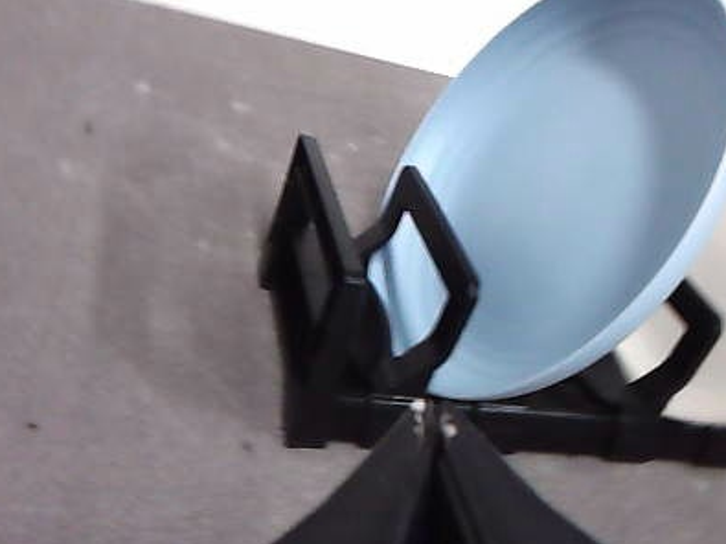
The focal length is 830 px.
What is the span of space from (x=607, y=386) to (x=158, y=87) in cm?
36.0

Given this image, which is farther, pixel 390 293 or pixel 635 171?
pixel 390 293

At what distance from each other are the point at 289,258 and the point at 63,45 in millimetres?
283

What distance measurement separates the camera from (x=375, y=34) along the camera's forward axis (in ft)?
2.543

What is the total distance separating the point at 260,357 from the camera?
0.365m

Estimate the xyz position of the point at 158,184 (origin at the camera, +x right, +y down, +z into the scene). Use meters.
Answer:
(-0.110, -0.047, 0.463)

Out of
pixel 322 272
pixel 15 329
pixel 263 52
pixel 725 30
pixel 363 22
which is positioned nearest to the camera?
pixel 725 30

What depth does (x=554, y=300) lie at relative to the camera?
35.3 cm

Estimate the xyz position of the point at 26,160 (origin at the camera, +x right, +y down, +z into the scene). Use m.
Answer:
(-0.170, -0.057, 0.441)

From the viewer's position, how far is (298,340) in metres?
0.361

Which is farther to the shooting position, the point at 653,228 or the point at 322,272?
the point at 322,272

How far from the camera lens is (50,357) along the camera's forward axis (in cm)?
32.7

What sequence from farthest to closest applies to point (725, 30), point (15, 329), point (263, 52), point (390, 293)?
1. point (263, 52)
2. point (390, 293)
3. point (15, 329)
4. point (725, 30)

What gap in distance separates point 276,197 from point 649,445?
0.248m

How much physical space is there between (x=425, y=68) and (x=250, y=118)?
0.278 meters

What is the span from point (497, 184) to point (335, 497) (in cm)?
32.7

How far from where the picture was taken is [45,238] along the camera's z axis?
39.0 centimetres

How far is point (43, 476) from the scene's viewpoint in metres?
0.281

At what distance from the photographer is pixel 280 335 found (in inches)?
15.02

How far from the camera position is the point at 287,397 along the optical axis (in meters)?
0.348

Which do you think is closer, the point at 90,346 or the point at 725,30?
the point at 725,30

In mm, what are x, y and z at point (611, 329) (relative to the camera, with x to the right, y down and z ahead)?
(86, 20, 285)

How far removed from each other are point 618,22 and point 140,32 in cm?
40.7
